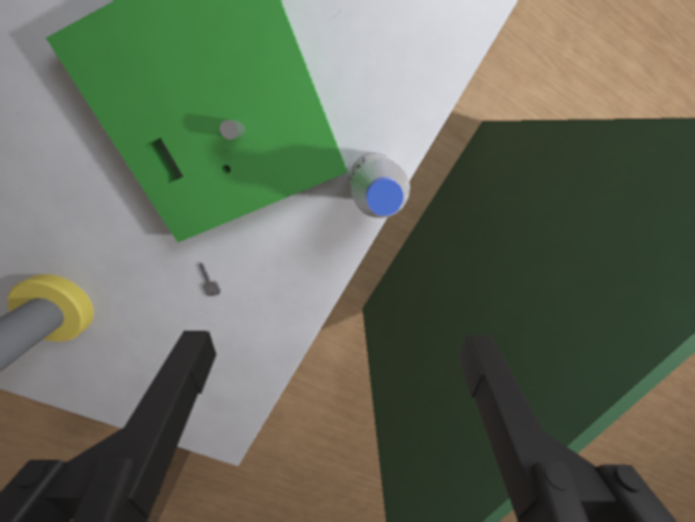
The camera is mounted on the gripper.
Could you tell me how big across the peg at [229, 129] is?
16 millimetres
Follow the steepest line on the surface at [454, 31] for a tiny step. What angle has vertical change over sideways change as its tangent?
0 deg
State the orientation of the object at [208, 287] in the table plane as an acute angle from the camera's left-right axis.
77 deg
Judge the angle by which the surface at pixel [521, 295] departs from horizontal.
90 deg
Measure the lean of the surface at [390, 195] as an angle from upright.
90 deg
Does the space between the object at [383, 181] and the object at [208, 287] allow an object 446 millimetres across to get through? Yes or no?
no
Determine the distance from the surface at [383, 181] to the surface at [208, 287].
274 millimetres
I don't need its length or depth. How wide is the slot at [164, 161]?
19 millimetres
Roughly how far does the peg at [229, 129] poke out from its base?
24 millimetres
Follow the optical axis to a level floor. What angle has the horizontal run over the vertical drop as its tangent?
23 deg
